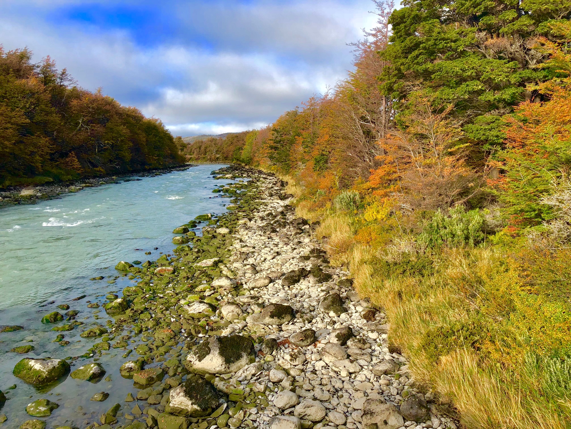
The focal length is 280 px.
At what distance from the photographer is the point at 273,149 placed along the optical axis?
48594 millimetres

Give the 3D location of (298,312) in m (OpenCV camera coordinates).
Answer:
(0.32, 2.37, 6.85)

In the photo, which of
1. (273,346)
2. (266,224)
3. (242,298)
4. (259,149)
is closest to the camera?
(273,346)

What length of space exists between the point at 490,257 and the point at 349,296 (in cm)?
339

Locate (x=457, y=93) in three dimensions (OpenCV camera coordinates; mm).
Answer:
(7157, -5029, 11742)

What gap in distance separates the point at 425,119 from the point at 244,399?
10.8m

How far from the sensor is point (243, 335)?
588 centimetres

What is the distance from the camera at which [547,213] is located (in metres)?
5.91

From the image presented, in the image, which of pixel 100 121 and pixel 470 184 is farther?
pixel 100 121

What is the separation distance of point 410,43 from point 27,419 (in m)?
17.7

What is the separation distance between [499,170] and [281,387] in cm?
1317

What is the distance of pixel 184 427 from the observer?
154 inches

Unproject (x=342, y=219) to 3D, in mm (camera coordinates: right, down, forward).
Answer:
(2652, 214, 13094)

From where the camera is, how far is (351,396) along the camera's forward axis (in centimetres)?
422

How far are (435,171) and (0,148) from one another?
3333cm

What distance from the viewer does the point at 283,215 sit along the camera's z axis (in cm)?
1783

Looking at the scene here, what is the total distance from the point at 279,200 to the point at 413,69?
44.4ft

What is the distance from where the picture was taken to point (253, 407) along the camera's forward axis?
4.19 metres

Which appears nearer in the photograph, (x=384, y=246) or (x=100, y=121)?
(x=384, y=246)

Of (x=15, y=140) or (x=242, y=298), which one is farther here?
(x=15, y=140)

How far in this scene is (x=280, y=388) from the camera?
4.52 meters

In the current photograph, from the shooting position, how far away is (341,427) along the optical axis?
12.2ft

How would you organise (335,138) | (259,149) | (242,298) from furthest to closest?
(259,149) → (335,138) → (242,298)
